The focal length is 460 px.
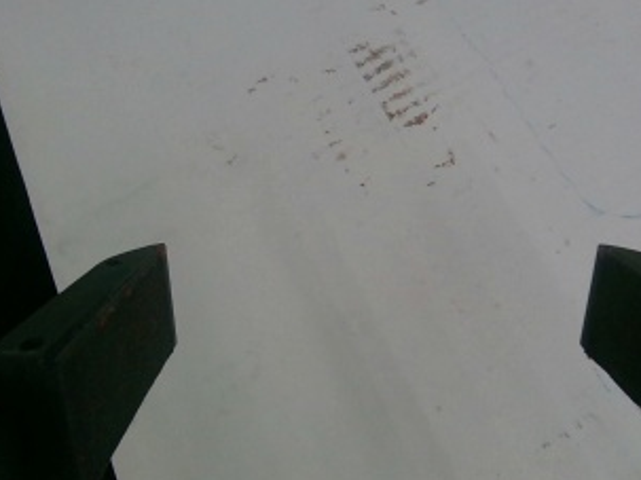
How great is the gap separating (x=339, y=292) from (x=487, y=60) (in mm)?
185

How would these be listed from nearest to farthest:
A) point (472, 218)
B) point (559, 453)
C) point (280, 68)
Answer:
1. point (559, 453)
2. point (472, 218)
3. point (280, 68)

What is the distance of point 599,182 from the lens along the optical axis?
10.81 inches

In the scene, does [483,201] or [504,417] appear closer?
[504,417]

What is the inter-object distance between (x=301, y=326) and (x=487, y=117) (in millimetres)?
176

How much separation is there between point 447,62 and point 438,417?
0.222 m

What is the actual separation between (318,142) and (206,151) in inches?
2.78

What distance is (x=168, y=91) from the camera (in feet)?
0.999

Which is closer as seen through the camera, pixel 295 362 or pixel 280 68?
pixel 295 362

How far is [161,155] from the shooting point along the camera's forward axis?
0.291m

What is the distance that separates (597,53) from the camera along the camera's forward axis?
301 mm

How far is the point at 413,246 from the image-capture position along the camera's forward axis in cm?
26.8

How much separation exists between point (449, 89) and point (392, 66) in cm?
4.1

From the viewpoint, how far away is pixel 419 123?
29.1 cm

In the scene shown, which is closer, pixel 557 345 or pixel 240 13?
pixel 557 345

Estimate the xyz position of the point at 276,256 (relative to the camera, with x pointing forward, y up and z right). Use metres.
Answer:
(0.269, -0.010, -0.026)

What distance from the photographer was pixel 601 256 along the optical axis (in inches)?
3.48

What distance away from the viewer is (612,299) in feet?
0.283

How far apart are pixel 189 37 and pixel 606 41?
28.4cm

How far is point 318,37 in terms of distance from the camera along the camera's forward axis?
1.024ft

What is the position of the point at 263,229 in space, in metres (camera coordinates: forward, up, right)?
(0.275, 0.006, -0.034)

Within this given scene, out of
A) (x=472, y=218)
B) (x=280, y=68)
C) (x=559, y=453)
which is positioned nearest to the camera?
(x=559, y=453)

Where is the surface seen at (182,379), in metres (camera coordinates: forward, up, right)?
(0.252, -0.076, -0.075)
